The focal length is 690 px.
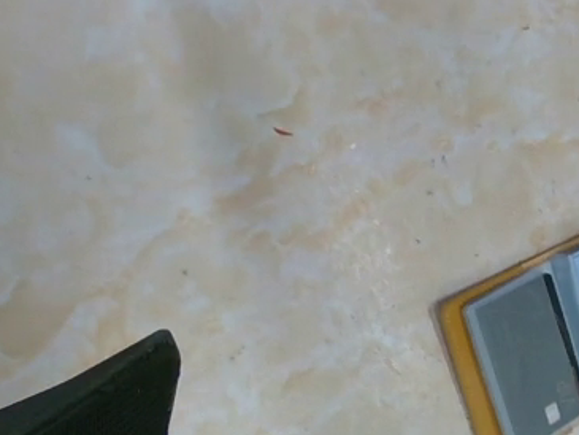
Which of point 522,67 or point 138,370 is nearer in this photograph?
point 138,370

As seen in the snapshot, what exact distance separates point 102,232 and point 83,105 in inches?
2.13

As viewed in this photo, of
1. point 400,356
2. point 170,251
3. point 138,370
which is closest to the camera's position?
point 138,370

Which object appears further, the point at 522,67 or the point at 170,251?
the point at 522,67

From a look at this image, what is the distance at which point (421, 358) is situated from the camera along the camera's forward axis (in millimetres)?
351

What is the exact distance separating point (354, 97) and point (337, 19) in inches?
1.50

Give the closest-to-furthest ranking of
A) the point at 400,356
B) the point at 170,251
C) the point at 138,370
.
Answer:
the point at 138,370 → the point at 170,251 → the point at 400,356

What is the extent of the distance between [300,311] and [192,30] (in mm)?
138

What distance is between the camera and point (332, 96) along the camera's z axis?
33.8cm

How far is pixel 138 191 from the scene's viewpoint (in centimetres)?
31.4

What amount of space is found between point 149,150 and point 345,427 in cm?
16.3

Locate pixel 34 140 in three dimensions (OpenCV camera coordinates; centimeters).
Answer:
(-10.4, -3.1, 30.3)

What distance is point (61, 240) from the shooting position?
1.001ft

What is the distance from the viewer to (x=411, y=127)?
349 mm

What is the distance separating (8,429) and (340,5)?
28.4cm

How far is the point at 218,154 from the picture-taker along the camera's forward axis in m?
0.323

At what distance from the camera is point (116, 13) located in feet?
1.023

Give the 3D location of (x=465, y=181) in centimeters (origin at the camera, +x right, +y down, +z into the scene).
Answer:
(9.4, -1.9, 35.8)

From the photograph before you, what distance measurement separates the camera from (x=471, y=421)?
0.356 m

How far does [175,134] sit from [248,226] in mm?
52

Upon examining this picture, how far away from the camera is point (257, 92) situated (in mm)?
328

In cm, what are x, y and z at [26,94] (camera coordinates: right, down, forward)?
(-10.6, -5.0, 30.2)

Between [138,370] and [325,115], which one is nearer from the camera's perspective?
[138,370]
